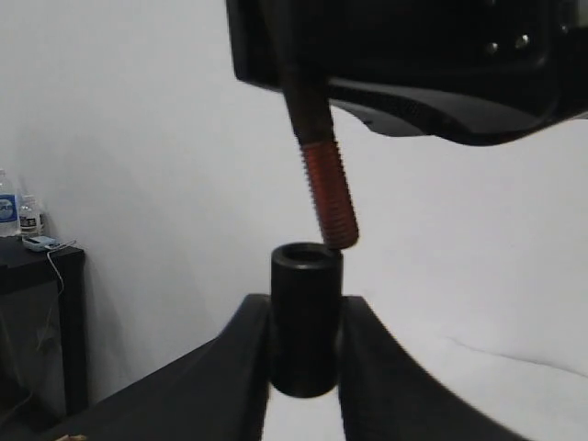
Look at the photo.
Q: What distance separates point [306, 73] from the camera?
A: 10.1 cm.
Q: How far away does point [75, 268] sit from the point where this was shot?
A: 141.1 cm.
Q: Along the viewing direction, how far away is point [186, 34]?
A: 96.9 cm.
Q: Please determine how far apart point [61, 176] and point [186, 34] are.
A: 70.6 cm.
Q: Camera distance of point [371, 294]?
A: 81.3 cm.
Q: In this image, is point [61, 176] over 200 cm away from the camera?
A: No.
